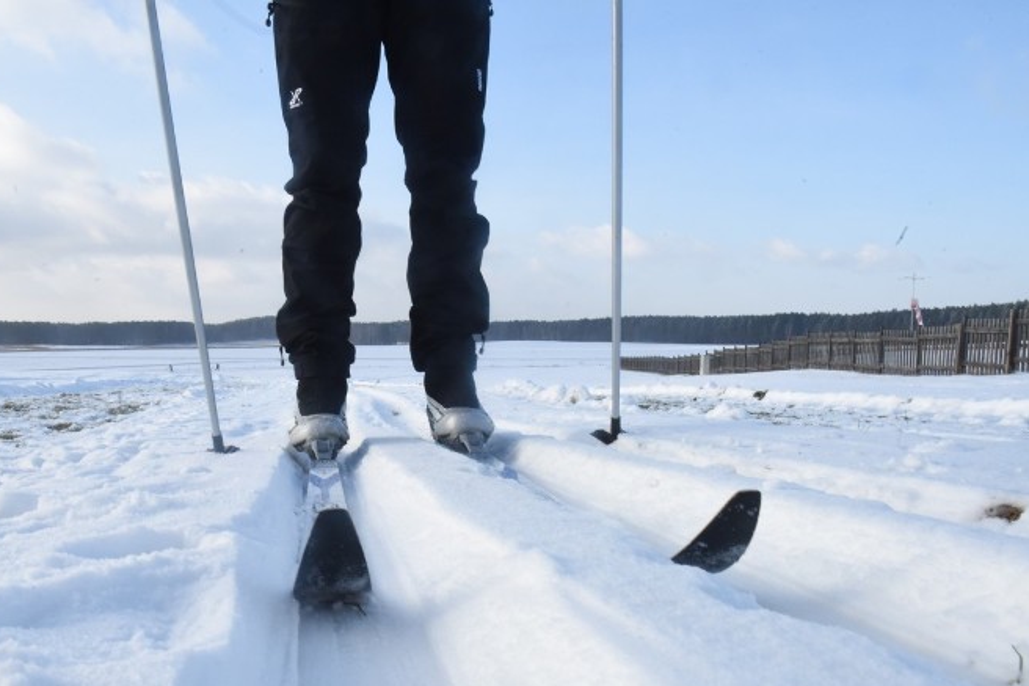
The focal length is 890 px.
the ski at pixel (700, 548) depth from viewpoint (millimetres):
902
